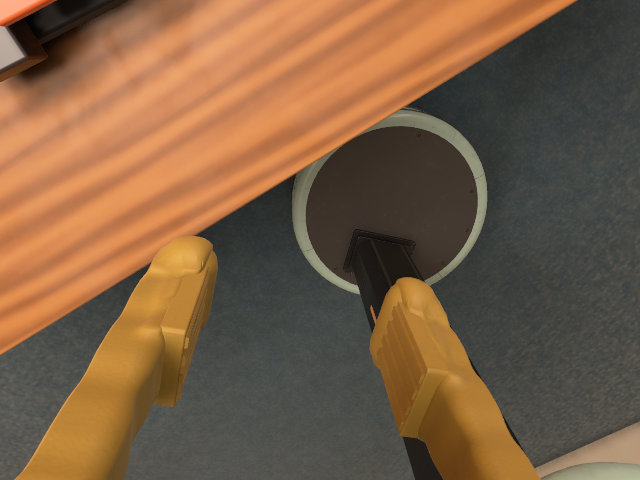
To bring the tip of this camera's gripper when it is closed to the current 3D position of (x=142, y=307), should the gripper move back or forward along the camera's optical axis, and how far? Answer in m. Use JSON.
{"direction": "back", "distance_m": 0.035}

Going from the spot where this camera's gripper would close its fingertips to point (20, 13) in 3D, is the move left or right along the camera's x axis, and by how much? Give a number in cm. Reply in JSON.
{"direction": "left", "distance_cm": 13.2}

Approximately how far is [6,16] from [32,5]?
13 millimetres

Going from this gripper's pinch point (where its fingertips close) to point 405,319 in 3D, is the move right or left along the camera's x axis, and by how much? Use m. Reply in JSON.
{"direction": "right", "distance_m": 0.030}

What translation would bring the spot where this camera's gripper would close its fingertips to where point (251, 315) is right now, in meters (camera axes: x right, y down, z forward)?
(-0.188, 0.195, 1.115)

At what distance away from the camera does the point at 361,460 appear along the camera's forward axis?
151.9cm

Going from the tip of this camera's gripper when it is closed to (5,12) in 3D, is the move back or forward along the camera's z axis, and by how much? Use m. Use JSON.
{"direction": "forward", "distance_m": 0.069}

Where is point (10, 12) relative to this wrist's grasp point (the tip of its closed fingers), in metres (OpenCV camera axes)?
(-0.136, -0.124, 0.069)

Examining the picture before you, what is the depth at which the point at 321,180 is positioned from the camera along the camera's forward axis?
89.5 cm

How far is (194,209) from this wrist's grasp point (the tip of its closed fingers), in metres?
0.186

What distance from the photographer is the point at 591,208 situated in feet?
3.897

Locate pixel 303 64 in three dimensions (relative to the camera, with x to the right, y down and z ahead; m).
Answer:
(-0.010, -0.106, 0.266)

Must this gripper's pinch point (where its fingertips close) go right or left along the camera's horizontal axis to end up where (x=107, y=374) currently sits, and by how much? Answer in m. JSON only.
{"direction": "left", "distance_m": 0.032}

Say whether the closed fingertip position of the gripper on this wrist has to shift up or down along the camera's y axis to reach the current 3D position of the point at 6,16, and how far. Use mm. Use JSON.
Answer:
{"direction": "up", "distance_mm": 123}

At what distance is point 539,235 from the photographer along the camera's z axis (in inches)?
47.64

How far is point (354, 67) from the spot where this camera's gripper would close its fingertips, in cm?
18.5

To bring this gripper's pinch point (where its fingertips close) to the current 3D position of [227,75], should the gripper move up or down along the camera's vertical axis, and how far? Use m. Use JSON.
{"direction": "up", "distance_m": 0.118}

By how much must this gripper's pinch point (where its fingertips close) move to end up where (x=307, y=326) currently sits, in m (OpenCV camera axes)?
(-0.030, 0.232, 1.144)
